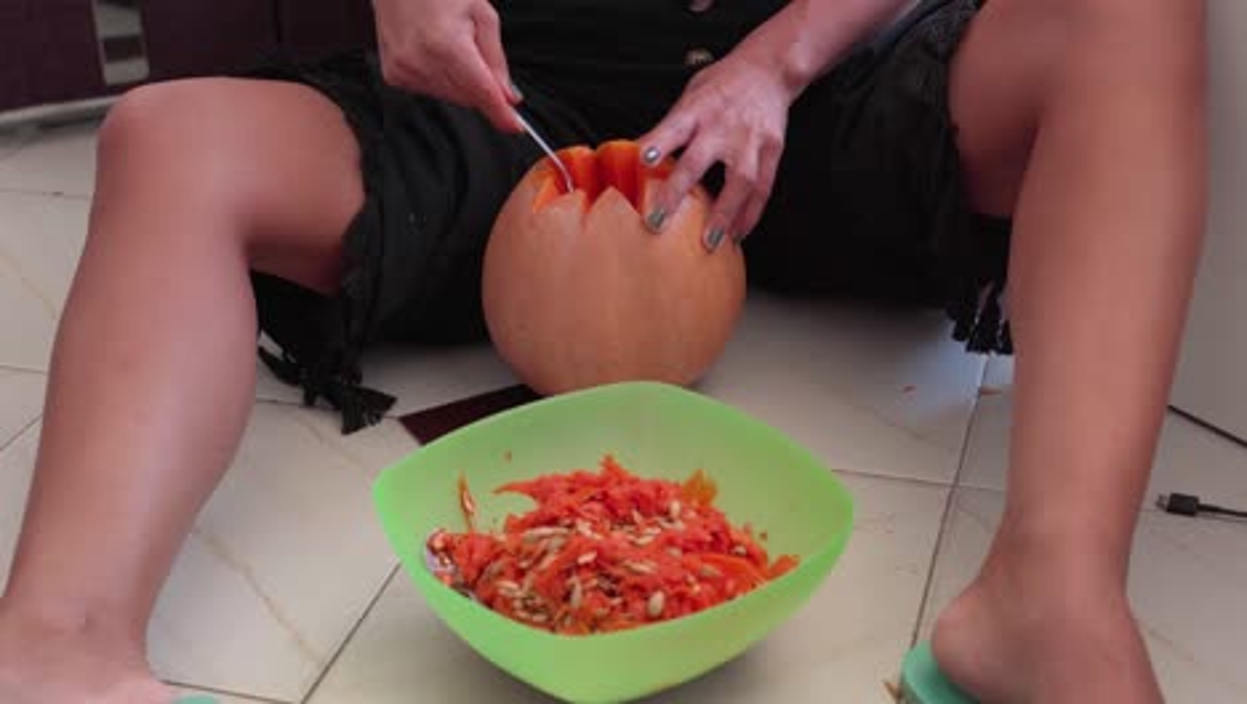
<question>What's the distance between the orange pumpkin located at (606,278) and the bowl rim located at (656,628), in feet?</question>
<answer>roughly 1.4 feet</answer>
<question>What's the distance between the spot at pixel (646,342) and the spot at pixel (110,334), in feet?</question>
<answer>roughly 1.4 feet</answer>
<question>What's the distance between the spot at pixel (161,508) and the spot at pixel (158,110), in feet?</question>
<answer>roughly 1.1 feet</answer>
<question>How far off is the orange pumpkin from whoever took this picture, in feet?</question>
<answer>roughly 5.9 feet</answer>
